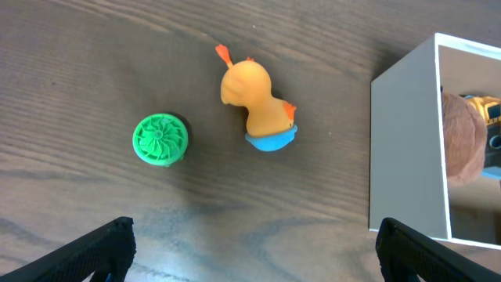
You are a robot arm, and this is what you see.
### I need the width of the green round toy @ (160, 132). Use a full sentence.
The width of the green round toy @ (160, 132) is 5.1 centimeters.

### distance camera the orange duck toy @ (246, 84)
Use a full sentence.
The orange duck toy @ (246, 84) is at a depth of 25.0 centimeters.

